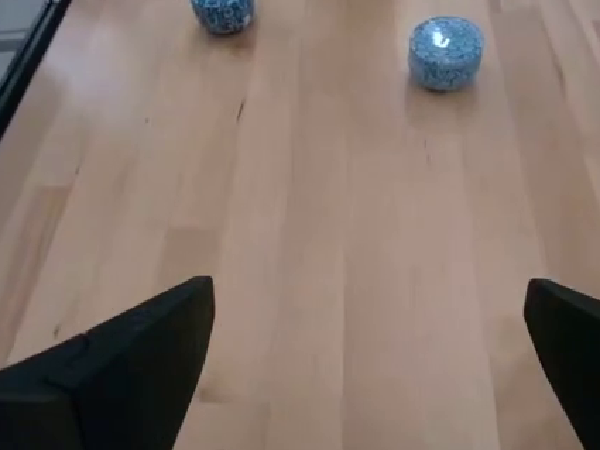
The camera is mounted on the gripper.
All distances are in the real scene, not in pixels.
distance between pixel (x=582, y=278) and pixel (x=307, y=323) ... 19.0 cm
depth reading for pixel (x=307, y=323) ... 31.3 cm
nearer to lens (pixel (x=492, y=33) / pixel (x=582, y=278)) ... pixel (x=582, y=278)
estimated depth of pixel (x=487, y=388) ... 27.5 cm
